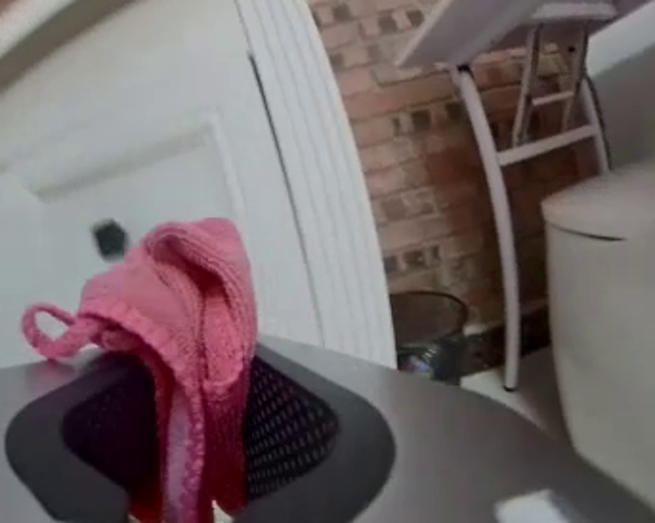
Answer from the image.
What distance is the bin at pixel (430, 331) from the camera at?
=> 70.9 centimeters
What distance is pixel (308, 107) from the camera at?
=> 17.7 centimeters
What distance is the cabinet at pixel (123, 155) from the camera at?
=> 17.7 centimeters
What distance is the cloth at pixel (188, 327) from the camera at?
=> 7.4 centimeters
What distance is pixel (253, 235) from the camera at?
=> 19.9 centimeters
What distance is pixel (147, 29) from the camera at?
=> 15.0 centimeters
